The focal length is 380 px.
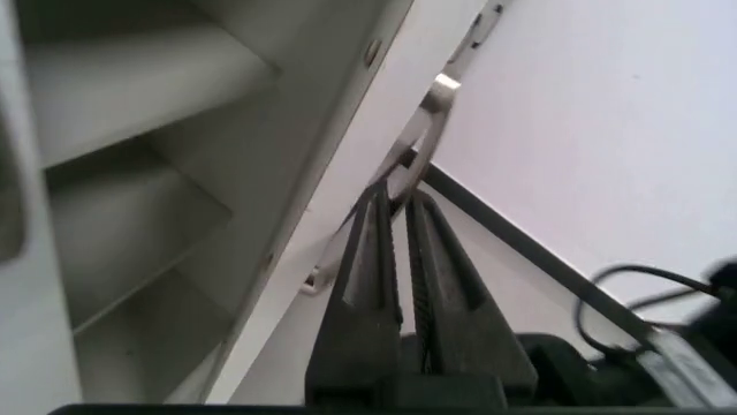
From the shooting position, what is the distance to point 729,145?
68.2 centimetres

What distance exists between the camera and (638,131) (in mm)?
728

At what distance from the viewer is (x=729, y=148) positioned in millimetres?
682

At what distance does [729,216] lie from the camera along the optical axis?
0.723 meters

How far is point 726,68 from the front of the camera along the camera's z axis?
635 mm

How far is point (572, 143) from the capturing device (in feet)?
2.591
